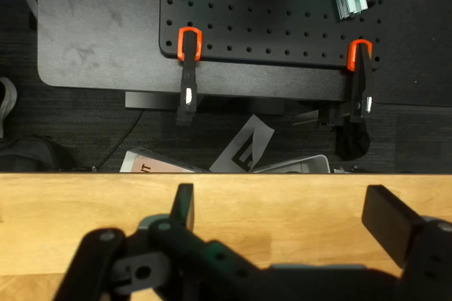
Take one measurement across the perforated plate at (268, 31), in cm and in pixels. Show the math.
Real size ≈ 35.9 cm
Edges: (159, 34), (386, 34)
Size in pixels = 386 - 159 = 227 px
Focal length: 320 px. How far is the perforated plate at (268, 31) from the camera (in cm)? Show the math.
Distance from the camera = focal length × real size / size in pixels = 320 × 35.9 / 227 = 50.6 cm
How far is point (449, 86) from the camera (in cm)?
54.7
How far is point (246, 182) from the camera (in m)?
0.51
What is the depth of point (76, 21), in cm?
46.5
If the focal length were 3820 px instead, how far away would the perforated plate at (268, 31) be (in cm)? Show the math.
Distance from the camera = focal length × real size / size in pixels = 3820 × 35.9 / 227 = 604.1 cm
